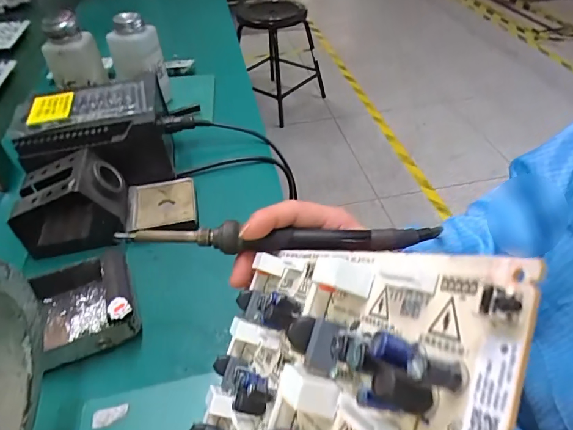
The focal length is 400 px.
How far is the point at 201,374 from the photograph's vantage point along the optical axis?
30.0 cm

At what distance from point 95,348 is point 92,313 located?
0.041 metres

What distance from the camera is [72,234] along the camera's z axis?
41.6 centimetres

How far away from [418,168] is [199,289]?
4.731 feet

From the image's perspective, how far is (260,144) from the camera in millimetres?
515

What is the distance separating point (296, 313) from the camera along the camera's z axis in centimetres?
19.2

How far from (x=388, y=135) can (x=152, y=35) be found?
57.95 inches

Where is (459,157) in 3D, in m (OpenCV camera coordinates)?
(0.737, -0.243, 1.685)

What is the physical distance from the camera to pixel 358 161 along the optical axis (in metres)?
1.637

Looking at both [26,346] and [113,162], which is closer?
[26,346]

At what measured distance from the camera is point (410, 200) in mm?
1492

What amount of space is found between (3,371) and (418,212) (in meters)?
1.381

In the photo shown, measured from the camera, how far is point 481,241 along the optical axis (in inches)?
13.00

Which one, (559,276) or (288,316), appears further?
(559,276)

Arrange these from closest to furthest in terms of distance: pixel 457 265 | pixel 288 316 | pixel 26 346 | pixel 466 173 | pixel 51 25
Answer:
pixel 457 265 < pixel 288 316 < pixel 26 346 < pixel 51 25 < pixel 466 173

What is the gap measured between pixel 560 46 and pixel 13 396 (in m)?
2.681

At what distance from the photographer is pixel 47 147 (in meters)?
0.388

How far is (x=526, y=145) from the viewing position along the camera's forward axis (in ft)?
5.778

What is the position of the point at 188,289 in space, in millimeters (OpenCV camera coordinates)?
(-87, 66, 352)

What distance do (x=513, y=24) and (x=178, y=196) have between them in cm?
265.9

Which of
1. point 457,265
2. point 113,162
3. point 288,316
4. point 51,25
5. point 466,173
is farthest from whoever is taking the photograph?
point 466,173

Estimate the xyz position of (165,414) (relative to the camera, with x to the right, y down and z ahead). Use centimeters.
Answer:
(-8.5, 14.0, 27.9)

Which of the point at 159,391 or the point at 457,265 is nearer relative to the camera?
the point at 457,265
